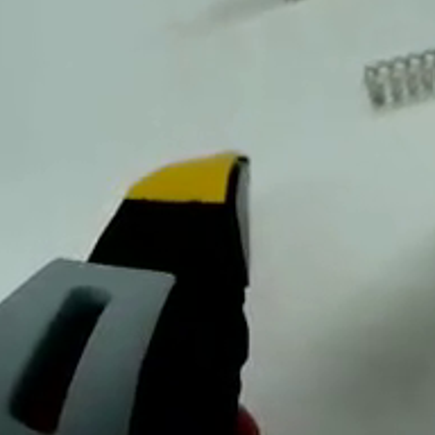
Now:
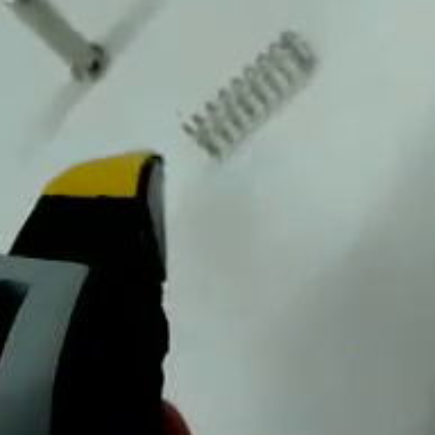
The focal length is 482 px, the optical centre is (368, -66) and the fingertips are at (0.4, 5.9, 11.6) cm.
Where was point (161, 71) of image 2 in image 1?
[361, 19]
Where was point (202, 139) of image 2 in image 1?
[375, 88]
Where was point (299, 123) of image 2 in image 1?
out of view
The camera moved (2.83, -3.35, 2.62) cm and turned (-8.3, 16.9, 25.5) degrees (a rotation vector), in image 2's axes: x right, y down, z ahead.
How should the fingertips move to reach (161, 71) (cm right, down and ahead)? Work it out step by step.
In image 1: (361, 19)
Lens distortion: too large to triangulate
Depth: about 16.3 cm
Right of the camera: about -7.7 cm
Down from the camera: about 5.1 cm
Offset = (right, down, depth) - fingertips = (-7.7, 5.1, 16.3) - (0.4, 5.9, 11.6) = (-8.1, -0.8, 4.7) cm
Between the fingers? no
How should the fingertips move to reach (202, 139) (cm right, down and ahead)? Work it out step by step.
In image 1: (375, 88)
Lens distortion: too large to triangulate
Depth: about 14.6 cm
Right of the camera: about -5.6 cm
Down from the camera: about 7.0 cm
Offset = (right, down, depth) - fingertips = (-5.6, 7.0, 14.6) - (0.4, 5.9, 11.6) = (-6.0, 1.1, 3.0) cm
Between the fingers? no
